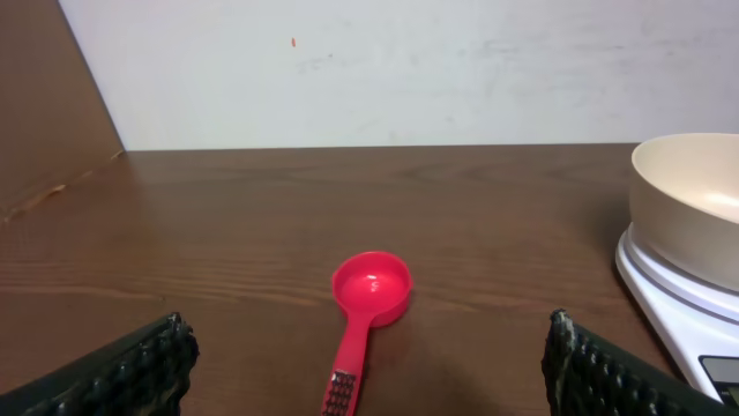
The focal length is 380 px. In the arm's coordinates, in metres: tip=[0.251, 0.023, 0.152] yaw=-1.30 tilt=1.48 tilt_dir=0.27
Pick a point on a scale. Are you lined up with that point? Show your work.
Scale: at (691, 307)
Going straight down, the gripper lands: below the image
Gap right in the image ≈ 0.222 m
Gap up in the image ≈ 0.127 m
Image right, in the arm's axes = (cos(yaw), sin(yaw)) = (cos(-1.30), sin(-1.30)) = (0.267, -0.964)
Image up, in the arm's axes = (-sin(yaw), cos(yaw)) = (0.964, 0.267)
Move = gap right × image right + gap up × image up = 0.222 × (0.267, -0.964) + 0.127 × (0.964, 0.267) = (0.182, -0.180) m
Goal = tip + move = (0.251, 0.023) + (0.182, -0.180) = (0.433, -0.157) m
Length of the move = √(0.182² + (-0.180)²) = 0.256 m
Lined up (within 0.02 m)? 0.256 ≥ 0.02, so no
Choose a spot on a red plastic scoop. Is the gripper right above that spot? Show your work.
Red plastic scoop: at (373, 283)
Going straight down, the gripper lands: below the image
Gap right in the image ≈ -0.008 m
Gap up in the image ≈ 0.188 m
Image right, in the arm's axes = (cos(yaw), sin(yaw)) = (cos(-1.30), sin(-1.30)) = (0.267, -0.964)
Image up, in the arm's axes = (-sin(yaw), cos(yaw)) = (0.964, 0.267)
Move = gap right × image right + gap up × image up = -0.008 × (0.267, -0.964) + 0.188 × (0.964, 0.267) = (0.179, 0.058) m
Goal = tip + move = (0.251, 0.023) + (0.179, 0.058) = (0.430, 0.081) m
Length of the move = √(0.179² + 0.058²) = 0.188 m
Lined up (within 0.02 m)? 0.188 ≥ 0.02, so no
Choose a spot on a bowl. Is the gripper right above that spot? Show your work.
Bowl: at (673, 156)
Going straight down, the gripper lands: below the image
Gap right in the image ≈ 0.269 m
Gap up in the image ≈ 0.246 m
Image right, in the arm's axes = (cos(yaw), sin(yaw)) = (cos(-1.30), sin(-1.30)) = (0.267, -0.964)
Image up, in the arm's axes = (-sin(yaw), cos(yaw)) = (0.964, 0.267)
Move = gap right × image right + gap up × image up = 0.269 × (0.267, -0.964) + 0.246 × (0.964, 0.267) = (0.309, -0.194) m
Goal = tip + move = (0.251, 0.023) + (0.309, -0.194) = (0.560, -0.171) m
Length of the move = √(0.309² + (-0.194)²) = 0.365 m
Lined up (within 0.02 m)? 0.365 ≥ 0.02, so no
